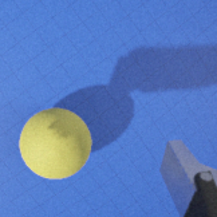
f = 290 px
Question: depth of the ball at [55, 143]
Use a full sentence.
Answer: The ball at [55, 143] has a depth from the camera of 14.8 cm.

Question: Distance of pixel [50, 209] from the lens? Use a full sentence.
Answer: In this image, the depth of pixel [50, 209] is roughly 19.6 cm.

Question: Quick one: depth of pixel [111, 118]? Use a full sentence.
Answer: The camera is separated from pixel [111, 118] by 19.6 cm.

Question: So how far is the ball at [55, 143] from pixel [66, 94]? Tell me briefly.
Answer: Straight-line distance, the ball at [55, 143] to pixel [66, 94]: 4.9 cm.

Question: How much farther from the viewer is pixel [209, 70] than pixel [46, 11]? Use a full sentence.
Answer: The distance from the camera to pixel [209, 70] minus the distance to pixel [46, 11] comes out to 3.1 cm.

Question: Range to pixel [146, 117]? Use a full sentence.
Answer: From the viewpoint of this photo, pixel [146, 117] is 20.1 cm away.

